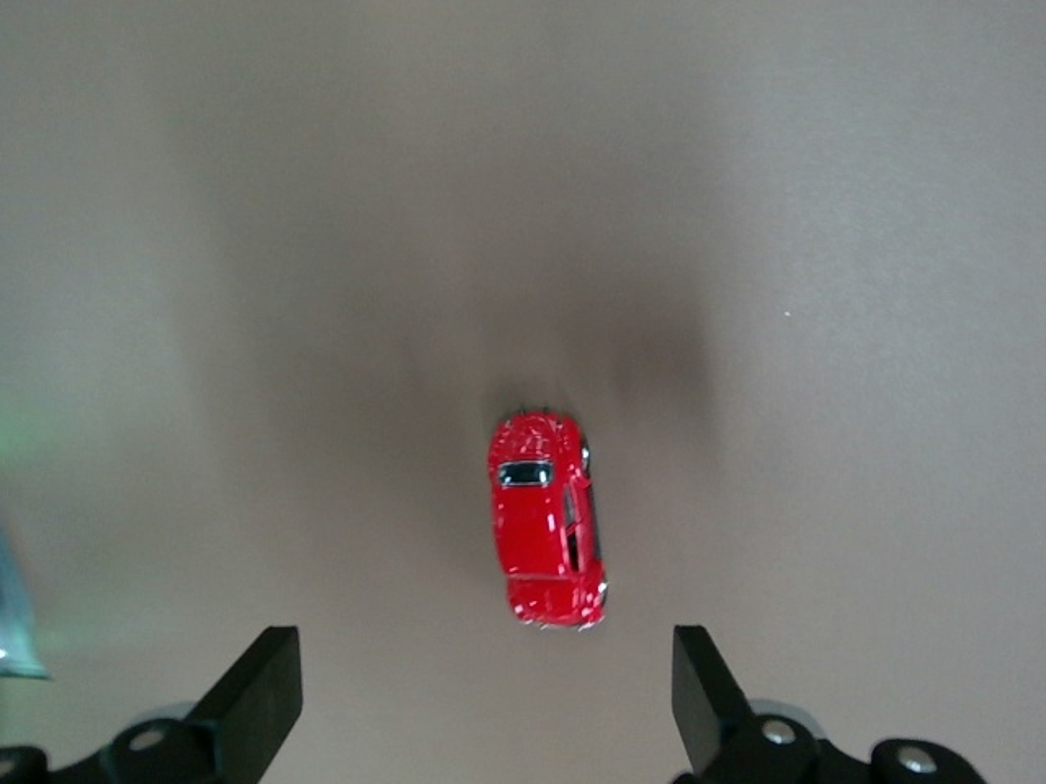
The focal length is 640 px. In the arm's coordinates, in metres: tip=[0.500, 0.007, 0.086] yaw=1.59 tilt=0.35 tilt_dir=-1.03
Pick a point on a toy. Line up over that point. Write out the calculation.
Toy: pixel (545, 541)
Going straight down, the gripper lands at: (554, 527)
Error right in the picture ≈ -0.004 m
Error up in the picture ≈ -0.006 m
Picture right, in the arm's axes = (cos(yaw), sin(yaw)) = (cos(1.59), sin(1.59)) = (-0.019, 1.000)
Picture up, in the arm's axes = (-sin(yaw), cos(yaw)) = (-1.000, -0.019)
Move = error right × picture right + error up × picture up = -0.004 × (-0.019, 1.000) + (-0.006) × (-1.000, -0.019) = (0.006, -0.004) m
Goal = tip + move = (0.500, 0.007) + (0.006, -0.004) = (0.506, 0.003) m
Length of the move = √(0.006² + (-0.004)²) = 0.007 m
Lined up before moving (within 0.02 m)? 0.007 < 0.02, so yes
